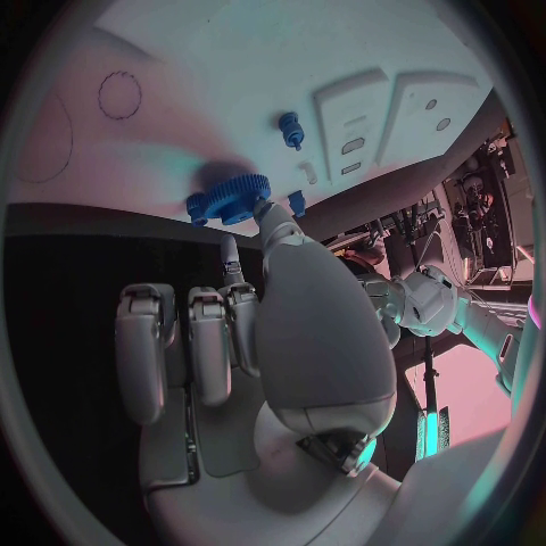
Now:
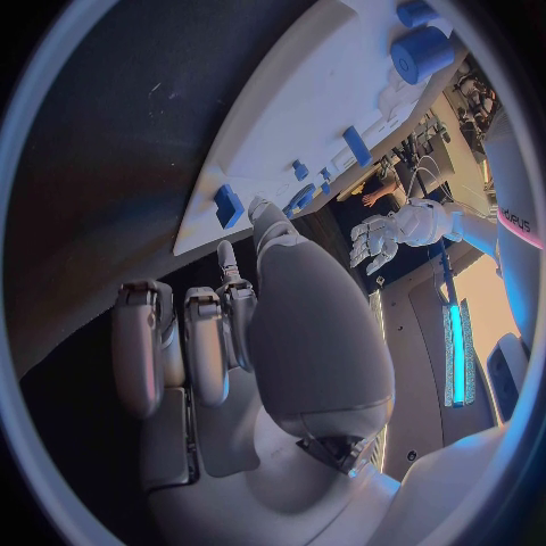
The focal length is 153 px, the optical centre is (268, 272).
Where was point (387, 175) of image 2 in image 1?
[374, 247]
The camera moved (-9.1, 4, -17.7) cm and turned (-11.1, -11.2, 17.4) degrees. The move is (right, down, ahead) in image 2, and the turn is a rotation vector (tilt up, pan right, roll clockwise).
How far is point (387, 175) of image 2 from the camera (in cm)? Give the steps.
Match in image 1: (374, 247)
Lens distortion: too large to triangulate
Depth ≈ 115.2 cm
